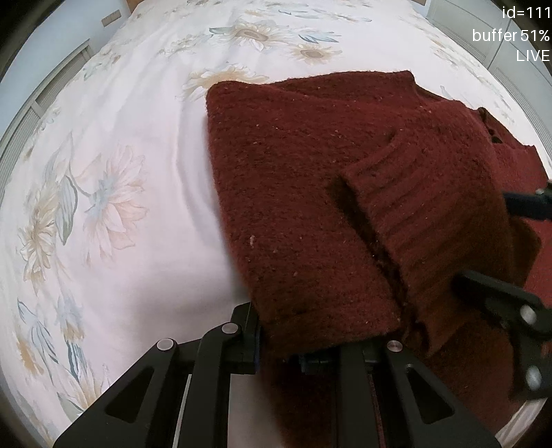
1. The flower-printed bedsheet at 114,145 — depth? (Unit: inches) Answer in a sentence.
Relative to the camera, the flower-printed bedsheet at 114,145 sits at a depth of 5.4 inches.
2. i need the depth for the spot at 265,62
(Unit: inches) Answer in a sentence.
From the lens, the spot at 265,62 is about 6.7 inches away.
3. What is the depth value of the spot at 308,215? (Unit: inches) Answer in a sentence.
In camera coordinates, the spot at 308,215 has a depth of 3.8 inches.
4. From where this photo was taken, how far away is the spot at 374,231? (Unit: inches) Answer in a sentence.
Measured from the camera, the spot at 374,231 is 3.6 inches away.
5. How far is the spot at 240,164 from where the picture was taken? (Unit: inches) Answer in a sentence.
In camera coordinates, the spot at 240,164 has a depth of 4.0 inches.
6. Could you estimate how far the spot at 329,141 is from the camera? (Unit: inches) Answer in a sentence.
From where the picture was taken, the spot at 329,141 is about 4.3 inches away.
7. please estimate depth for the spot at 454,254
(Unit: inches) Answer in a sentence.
The spot at 454,254 appears at a camera distance of 3.4 inches.
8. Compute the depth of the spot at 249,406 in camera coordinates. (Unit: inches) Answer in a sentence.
From the lens, the spot at 249,406 is about 3.3 inches away.
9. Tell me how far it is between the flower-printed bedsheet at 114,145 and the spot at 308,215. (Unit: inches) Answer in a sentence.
Between the flower-printed bedsheet at 114,145 and the spot at 308,215, the distance is 7.2 inches.
